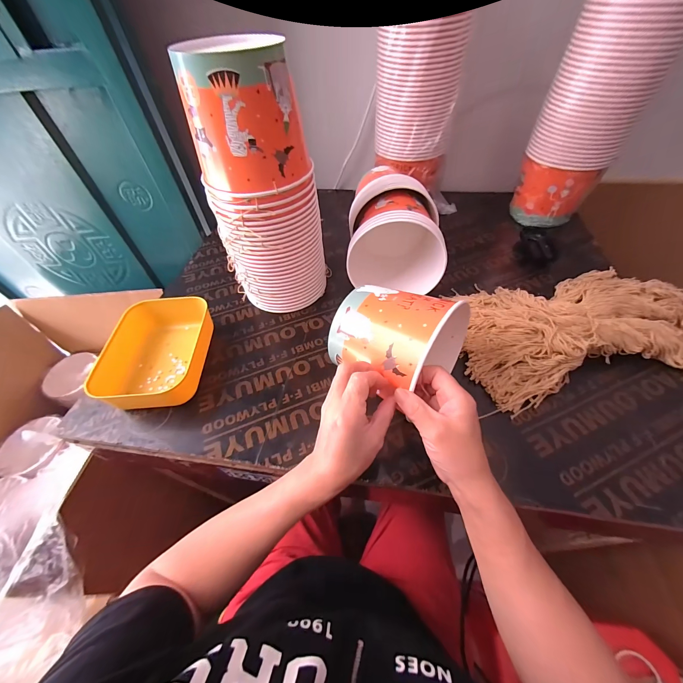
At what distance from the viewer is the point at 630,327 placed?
423mm

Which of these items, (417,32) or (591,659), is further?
(417,32)

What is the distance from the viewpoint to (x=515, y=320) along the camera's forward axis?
17.11 inches

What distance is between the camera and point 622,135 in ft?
1.70

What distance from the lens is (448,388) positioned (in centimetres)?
29.9

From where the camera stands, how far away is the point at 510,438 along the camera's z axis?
38.4 cm

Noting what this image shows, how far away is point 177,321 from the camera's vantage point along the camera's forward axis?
53.5cm

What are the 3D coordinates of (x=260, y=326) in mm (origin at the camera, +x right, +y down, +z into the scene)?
(-151, -28, 537)

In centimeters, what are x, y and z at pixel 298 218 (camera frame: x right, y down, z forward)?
(-6.8, -19.4, 45.8)

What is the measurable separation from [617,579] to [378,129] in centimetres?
110.0

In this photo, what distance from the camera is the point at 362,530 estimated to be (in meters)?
0.72

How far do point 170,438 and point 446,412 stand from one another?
378 mm

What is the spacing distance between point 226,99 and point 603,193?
5.305 ft

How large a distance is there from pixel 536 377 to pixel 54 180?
1.02 metres

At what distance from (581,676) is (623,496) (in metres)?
0.19

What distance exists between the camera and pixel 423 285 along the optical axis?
508mm

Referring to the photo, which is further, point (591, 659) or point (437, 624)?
point (437, 624)

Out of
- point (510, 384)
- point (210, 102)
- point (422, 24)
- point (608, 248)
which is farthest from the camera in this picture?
point (608, 248)

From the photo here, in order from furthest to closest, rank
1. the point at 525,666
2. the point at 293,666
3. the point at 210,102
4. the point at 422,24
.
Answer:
the point at 422,24 → the point at 210,102 → the point at 525,666 → the point at 293,666

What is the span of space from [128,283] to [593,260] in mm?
1194

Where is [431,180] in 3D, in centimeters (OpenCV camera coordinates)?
(21.5, -38.4, 69.1)

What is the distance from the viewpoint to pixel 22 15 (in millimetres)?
457
